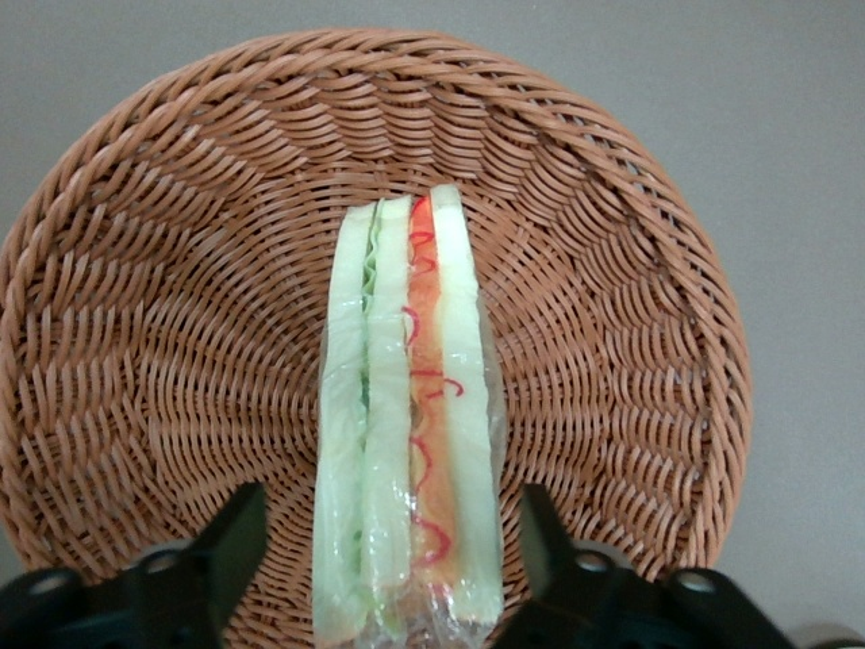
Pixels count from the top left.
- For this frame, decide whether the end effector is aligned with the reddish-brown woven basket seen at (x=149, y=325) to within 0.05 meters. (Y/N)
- N.
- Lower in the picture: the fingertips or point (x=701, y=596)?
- Point (x=701, y=596).
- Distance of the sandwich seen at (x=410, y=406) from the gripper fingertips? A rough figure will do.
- About 3 centimeters.
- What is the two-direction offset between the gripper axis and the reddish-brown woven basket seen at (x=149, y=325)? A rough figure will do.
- 12 centimeters to the left; 4 centimeters up.
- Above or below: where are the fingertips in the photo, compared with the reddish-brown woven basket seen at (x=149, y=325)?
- Below.
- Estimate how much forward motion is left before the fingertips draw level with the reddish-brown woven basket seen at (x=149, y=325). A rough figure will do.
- About 8 centimeters.
